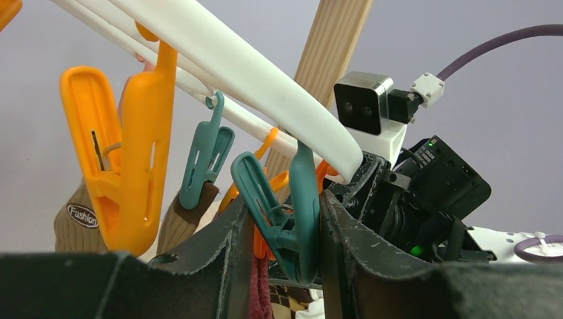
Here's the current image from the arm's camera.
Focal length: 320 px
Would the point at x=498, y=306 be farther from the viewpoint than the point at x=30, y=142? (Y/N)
N
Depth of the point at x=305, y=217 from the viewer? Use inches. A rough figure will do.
4 in
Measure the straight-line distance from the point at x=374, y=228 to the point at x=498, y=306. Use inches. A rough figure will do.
8 in
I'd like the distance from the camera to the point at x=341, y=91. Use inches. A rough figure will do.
10 in
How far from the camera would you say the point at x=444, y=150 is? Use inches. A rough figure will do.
11 in
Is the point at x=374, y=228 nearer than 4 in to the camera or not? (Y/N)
N
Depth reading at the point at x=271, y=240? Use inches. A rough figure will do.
5 in
